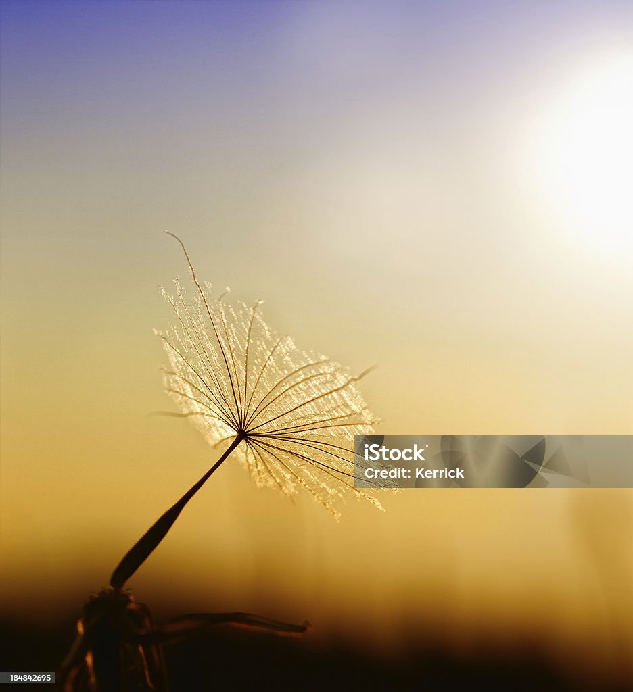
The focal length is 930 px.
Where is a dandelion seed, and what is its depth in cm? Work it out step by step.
Position in the image: (257, 405)
Edges: (171, 233), (337, 515)
Apparent size = sqrt((337 - 171)**2 + (515 - 233)**2) = 327 px
Real size ~ 4.2 cm
Distance from the camera = focal length * real size / apparent size = 930 * 4.2 / 327 = 11.9 cm
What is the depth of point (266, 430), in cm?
11.2
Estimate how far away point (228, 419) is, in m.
0.111
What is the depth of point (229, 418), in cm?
11.1
